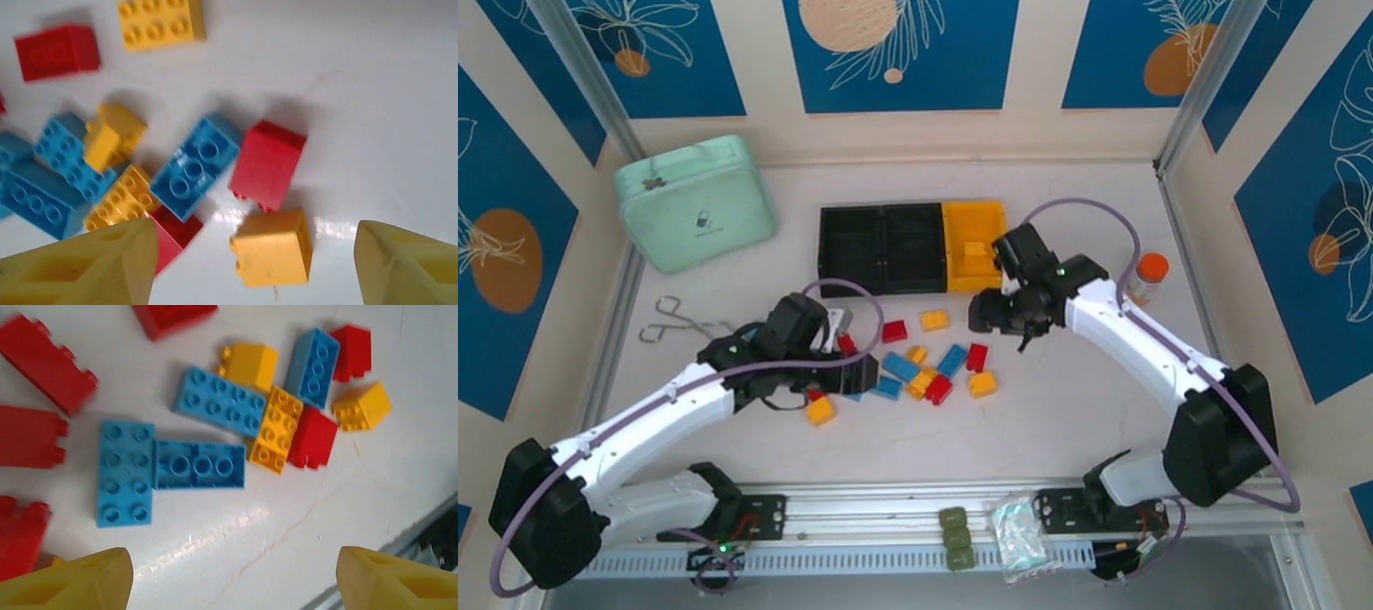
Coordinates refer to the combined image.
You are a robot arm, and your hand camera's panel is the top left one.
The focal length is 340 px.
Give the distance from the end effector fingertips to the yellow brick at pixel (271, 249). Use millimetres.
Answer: 108 mm
